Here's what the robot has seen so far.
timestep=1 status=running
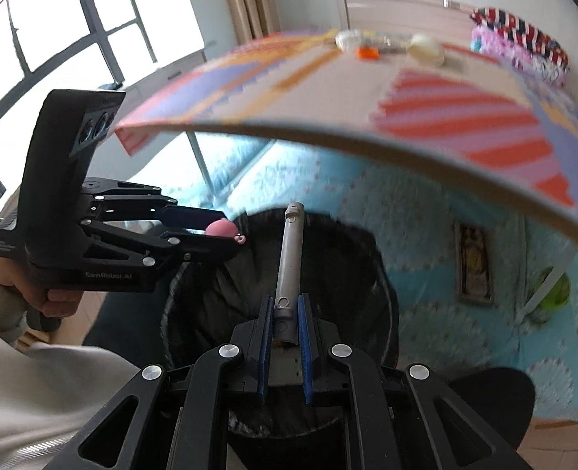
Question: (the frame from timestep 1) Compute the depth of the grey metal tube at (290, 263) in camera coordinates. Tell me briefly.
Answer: Somewhere near 14.0 centimeters.

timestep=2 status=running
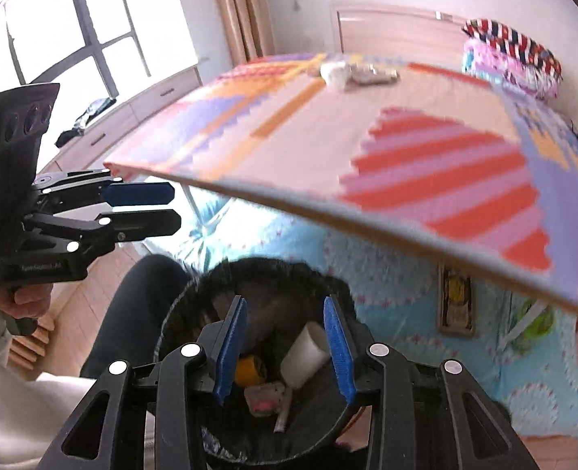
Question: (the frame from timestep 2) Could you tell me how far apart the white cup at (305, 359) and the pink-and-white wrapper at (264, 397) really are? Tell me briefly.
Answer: Somewhere around 9.5 centimeters.

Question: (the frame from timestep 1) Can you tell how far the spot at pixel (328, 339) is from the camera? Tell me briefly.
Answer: Roughly 8.6 centimeters from the viewpoint.

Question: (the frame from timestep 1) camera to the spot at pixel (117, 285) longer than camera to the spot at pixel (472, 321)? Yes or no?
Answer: No.

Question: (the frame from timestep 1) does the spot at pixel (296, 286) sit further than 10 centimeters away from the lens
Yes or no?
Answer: Yes.

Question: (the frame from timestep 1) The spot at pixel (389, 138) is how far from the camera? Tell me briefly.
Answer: Roughly 14.5 centimeters.

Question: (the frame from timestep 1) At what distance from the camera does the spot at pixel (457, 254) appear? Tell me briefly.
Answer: About 35.3 centimeters from the camera.

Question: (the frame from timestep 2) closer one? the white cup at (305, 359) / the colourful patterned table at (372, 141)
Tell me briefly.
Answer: The nearer one is the colourful patterned table.

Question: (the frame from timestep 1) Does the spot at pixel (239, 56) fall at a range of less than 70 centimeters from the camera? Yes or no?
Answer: Yes.

